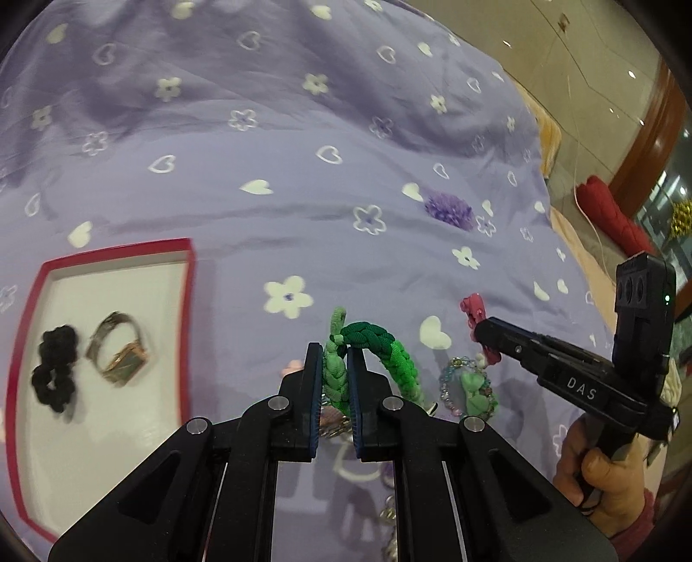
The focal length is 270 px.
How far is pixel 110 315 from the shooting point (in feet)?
0.57

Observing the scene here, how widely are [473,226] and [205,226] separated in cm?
39.5

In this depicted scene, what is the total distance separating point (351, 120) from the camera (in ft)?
1.34

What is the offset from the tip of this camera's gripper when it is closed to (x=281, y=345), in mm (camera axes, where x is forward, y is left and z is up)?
(78, 42, -14)

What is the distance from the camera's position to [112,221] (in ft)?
0.76

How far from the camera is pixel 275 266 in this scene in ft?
0.82

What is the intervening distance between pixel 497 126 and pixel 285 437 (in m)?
0.70

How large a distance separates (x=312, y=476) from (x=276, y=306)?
0.467 feet

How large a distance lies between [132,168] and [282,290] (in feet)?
0.91

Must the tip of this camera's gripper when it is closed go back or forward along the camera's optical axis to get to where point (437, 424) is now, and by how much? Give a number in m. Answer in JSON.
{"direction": "back", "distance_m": 0.060}

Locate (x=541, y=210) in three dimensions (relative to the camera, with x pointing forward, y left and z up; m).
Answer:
(0.557, -0.579, 0.205)

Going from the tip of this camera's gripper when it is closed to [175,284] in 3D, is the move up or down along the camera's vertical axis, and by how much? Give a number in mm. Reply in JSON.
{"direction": "up", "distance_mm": 35}

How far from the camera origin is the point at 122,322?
0.18 m

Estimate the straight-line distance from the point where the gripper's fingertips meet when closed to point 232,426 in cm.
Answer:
6.8

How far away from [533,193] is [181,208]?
80.2 cm

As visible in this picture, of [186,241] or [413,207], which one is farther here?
[413,207]

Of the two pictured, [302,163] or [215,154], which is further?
[302,163]

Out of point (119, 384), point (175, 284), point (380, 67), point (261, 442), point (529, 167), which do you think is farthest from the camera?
point (529, 167)

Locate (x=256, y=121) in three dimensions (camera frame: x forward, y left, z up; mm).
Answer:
(348, 120, 253)

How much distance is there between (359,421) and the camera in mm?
73

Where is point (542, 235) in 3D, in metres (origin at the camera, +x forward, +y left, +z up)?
(0.538, -0.551, 0.128)

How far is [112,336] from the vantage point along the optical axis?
0.564 feet

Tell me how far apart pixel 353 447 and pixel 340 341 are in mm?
108

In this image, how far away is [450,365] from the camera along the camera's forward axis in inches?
9.08

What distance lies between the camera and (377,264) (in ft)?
0.93

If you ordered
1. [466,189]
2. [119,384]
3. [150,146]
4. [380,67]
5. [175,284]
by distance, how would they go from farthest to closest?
[466,189] > [380,67] > [150,146] > [175,284] > [119,384]

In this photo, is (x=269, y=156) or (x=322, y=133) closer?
(x=269, y=156)
